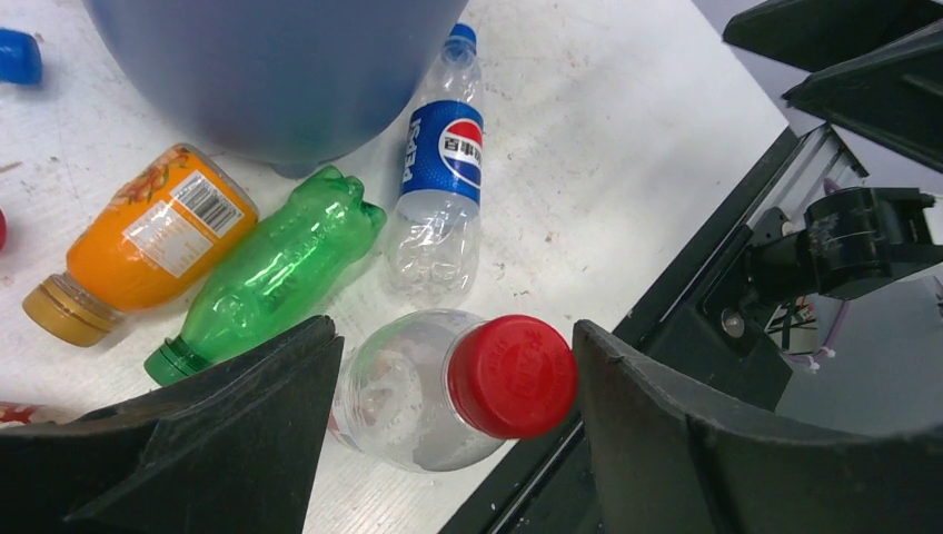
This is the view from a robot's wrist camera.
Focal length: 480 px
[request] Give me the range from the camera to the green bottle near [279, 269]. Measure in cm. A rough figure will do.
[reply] about 28 centimetres
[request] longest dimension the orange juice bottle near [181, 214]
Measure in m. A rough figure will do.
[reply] about 0.12 metres
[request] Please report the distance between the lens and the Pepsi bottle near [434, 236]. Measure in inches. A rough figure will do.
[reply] about 13 inches
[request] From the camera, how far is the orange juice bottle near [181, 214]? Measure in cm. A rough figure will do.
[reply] about 26 centimetres
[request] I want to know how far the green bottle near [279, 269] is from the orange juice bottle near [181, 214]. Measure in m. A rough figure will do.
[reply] about 0.06 metres
